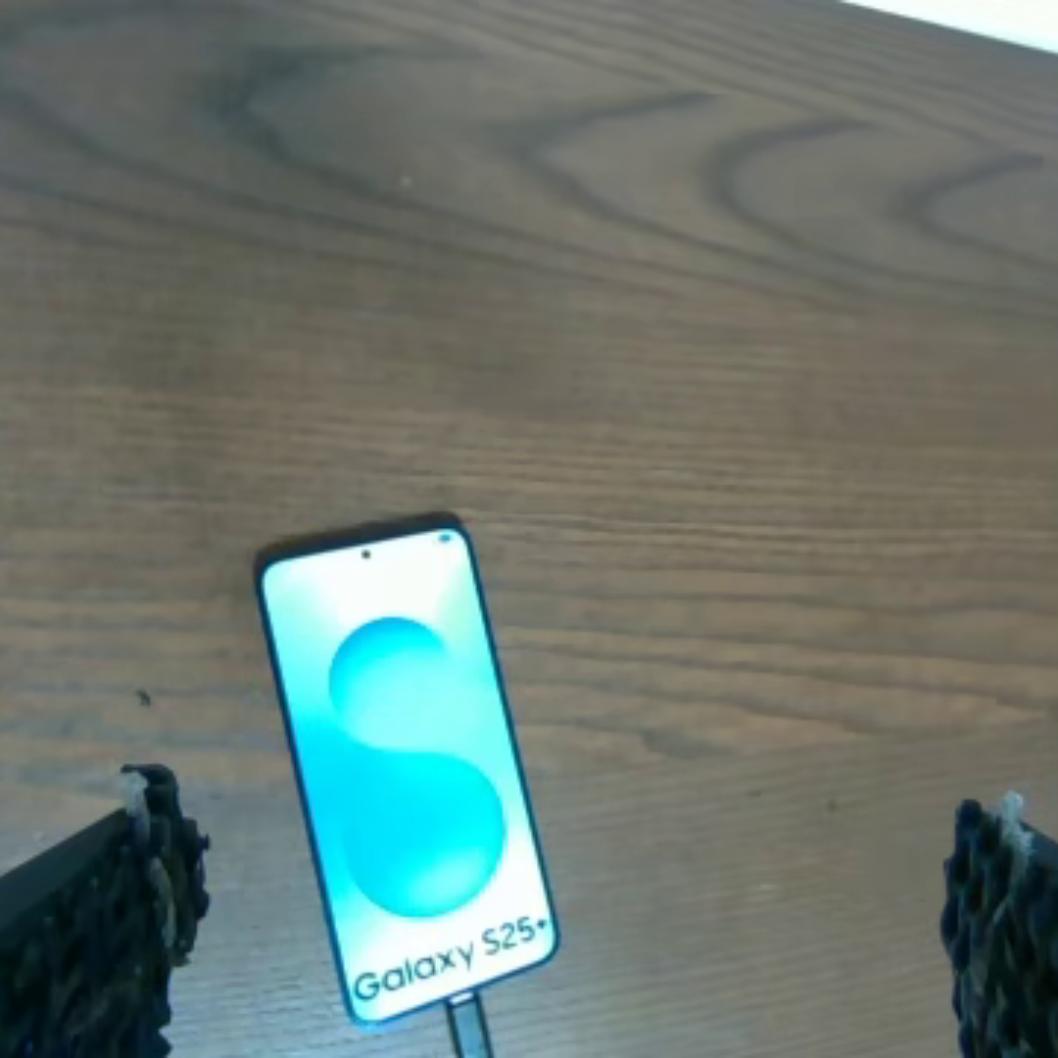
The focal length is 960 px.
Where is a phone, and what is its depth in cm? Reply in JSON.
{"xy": [404, 771], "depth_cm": 32.1}
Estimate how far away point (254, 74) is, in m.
0.349
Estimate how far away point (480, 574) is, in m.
0.352
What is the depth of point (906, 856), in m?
0.402
